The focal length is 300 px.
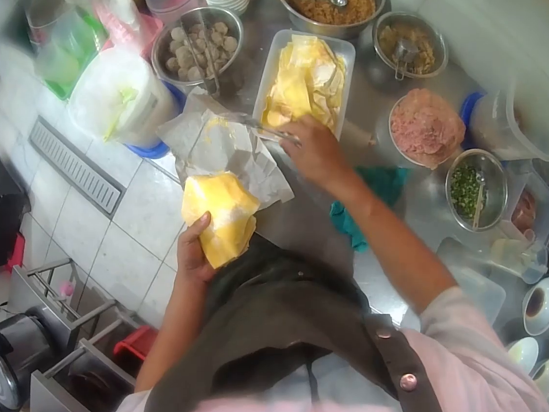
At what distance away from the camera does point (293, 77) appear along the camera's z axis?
525mm

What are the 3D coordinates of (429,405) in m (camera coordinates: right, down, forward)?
(0.106, 0.136, 0.152)

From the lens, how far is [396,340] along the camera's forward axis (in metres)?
0.220

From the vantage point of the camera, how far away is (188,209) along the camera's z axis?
0.479 meters

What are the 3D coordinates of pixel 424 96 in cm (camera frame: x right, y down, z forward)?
(28.6, -21.7, 50.0)

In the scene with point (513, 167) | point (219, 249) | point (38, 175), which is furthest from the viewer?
point (38, 175)

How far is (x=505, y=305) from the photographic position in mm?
570

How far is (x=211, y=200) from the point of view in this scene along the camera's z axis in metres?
0.454

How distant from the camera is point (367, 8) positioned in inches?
20.02

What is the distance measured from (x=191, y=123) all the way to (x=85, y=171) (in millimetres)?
1482

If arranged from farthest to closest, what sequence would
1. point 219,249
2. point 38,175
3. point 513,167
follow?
point 38,175 > point 513,167 > point 219,249

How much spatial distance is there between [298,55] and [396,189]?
1.151 feet

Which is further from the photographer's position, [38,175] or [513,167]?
[38,175]

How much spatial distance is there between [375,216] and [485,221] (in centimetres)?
38.0

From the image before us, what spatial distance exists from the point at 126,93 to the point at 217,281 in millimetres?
428

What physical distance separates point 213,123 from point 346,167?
315 mm

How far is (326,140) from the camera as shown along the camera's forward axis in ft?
1.421

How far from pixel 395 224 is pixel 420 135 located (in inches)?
8.38

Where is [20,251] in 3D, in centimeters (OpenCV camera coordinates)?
(-199.9, 29.2, 168.1)

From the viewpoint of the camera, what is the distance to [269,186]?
586 millimetres

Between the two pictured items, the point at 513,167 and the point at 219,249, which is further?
the point at 513,167

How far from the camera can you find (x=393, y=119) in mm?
529
